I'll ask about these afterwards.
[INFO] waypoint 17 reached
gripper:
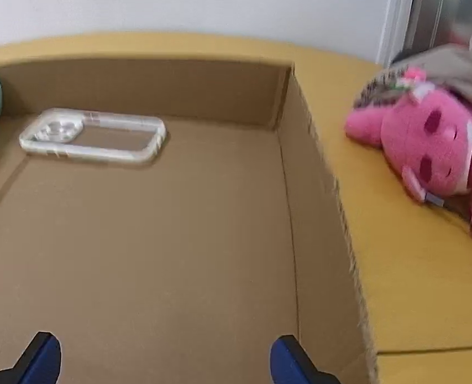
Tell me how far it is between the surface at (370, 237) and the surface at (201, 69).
roughly 0.214 m
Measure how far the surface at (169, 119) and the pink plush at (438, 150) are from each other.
The distance is about 0.270 m.
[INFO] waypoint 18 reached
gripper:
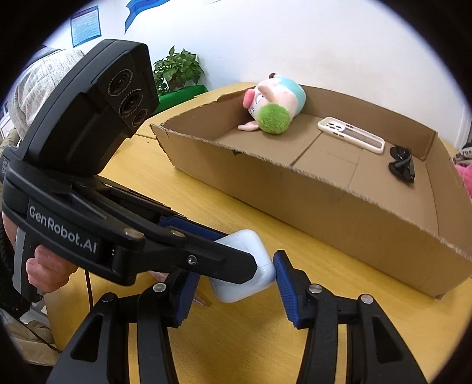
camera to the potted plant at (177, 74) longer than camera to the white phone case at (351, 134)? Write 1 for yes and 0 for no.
1
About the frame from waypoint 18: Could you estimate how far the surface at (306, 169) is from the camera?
Depth: 0.232 m.
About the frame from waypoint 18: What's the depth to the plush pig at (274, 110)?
Roughly 0.265 m from the viewpoint.
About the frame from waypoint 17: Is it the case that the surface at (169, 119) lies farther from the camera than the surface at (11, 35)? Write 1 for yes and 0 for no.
0
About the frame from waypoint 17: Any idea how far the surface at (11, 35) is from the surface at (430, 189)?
Estimated: 0.943 m.
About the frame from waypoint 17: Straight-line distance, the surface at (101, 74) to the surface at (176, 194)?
Around 0.162 m.
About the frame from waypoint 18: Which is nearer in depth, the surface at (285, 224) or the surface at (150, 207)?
The surface at (150, 207) is closest.
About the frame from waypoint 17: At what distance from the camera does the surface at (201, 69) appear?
I'd say 0.313 m.
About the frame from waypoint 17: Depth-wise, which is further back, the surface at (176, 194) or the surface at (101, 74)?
The surface at (101, 74), by depth.
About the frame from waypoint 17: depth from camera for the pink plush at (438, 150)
0.272 m, roughly.
